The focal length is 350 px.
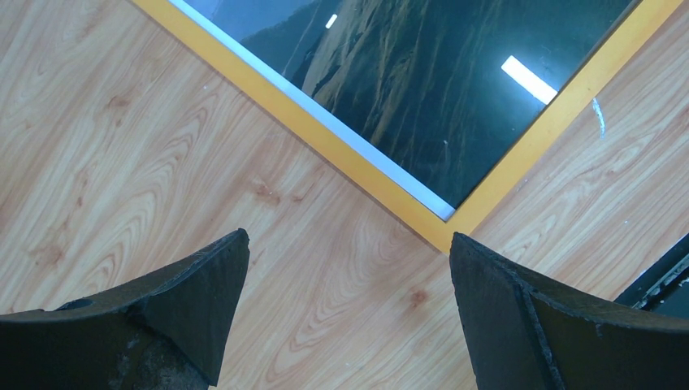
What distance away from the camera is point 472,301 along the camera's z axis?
121mm

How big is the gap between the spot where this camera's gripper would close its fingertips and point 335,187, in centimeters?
17.3

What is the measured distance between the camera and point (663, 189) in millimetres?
273

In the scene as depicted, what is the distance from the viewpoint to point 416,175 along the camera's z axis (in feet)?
0.967

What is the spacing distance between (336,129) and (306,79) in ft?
0.169

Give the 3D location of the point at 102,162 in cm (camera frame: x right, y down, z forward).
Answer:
(-25.7, -3.7, 36.0)

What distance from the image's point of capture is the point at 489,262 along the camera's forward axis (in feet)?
0.358

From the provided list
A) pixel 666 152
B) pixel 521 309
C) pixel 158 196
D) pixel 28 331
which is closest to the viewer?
pixel 28 331

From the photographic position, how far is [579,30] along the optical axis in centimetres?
26.5

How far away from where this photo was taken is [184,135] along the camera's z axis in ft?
1.120

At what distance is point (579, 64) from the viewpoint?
266mm

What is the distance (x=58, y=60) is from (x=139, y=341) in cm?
42.4

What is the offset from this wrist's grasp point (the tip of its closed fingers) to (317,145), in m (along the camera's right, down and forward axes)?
(-0.027, -0.063, 0.150)

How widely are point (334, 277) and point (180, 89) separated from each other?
23.3 cm

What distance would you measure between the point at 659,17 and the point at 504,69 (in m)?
0.109

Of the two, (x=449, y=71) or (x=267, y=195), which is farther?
(x=267, y=195)

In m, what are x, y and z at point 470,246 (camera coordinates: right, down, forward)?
(0.043, 0.017, 0.126)

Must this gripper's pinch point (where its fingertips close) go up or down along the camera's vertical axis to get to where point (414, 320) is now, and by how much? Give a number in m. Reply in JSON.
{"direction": "down", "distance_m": 0.093}

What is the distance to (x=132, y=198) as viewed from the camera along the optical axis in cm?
35.7

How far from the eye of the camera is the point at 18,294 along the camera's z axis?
0.391 meters

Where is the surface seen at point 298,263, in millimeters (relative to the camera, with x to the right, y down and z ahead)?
(-49, 61, 331)

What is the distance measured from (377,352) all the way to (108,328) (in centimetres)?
29.6

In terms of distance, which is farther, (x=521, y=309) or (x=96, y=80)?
(x=96, y=80)

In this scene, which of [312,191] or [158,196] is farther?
[158,196]

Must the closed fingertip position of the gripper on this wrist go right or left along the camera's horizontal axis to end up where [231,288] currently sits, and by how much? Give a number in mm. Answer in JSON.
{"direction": "left", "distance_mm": 42}

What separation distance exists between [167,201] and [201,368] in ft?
0.944

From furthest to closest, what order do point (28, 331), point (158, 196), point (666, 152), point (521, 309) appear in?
point (158, 196), point (666, 152), point (521, 309), point (28, 331)
